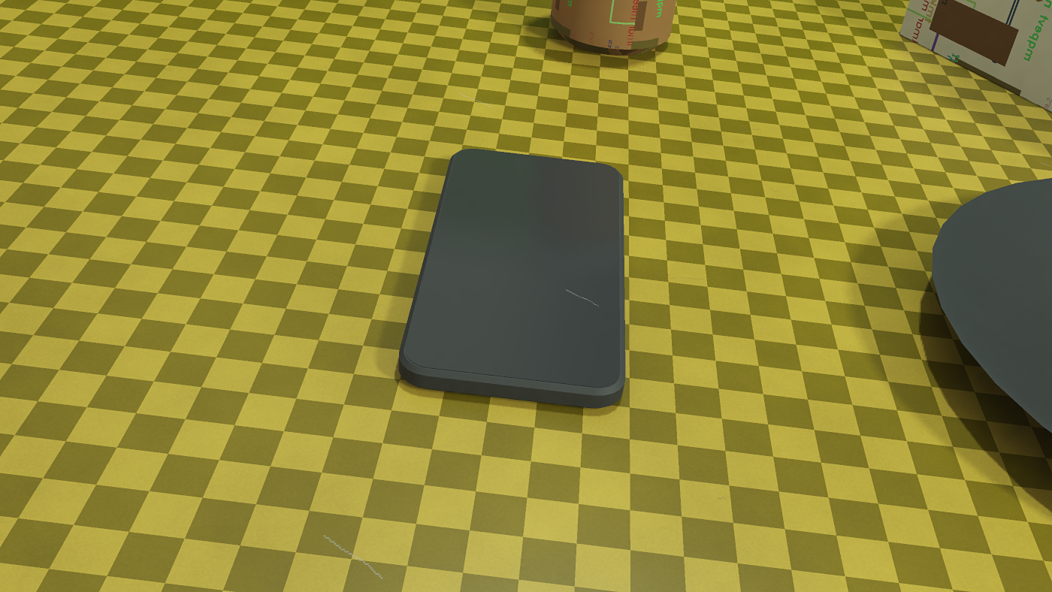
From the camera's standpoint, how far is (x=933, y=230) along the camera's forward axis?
0.439 metres

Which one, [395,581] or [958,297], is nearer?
[395,581]

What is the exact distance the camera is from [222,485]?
0.290 meters

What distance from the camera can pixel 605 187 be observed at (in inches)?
16.75

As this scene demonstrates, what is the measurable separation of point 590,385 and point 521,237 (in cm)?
8.3

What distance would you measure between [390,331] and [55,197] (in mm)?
146

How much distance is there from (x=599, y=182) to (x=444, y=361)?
0.431 feet

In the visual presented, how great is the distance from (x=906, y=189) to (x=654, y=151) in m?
0.110

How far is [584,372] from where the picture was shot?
33.1 cm

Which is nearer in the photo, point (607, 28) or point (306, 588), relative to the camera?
point (306, 588)

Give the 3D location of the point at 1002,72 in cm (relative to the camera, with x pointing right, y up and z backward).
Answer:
(25.2, 11.8, -56.6)

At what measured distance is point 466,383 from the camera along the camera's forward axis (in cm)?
32.5

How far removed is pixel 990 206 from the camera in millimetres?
420

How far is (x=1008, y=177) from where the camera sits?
1.588 ft

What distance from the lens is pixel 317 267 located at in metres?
0.377

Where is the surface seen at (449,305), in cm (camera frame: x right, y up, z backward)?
(-2.5, -0.3, -35.2)

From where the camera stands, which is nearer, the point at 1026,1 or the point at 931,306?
the point at 931,306
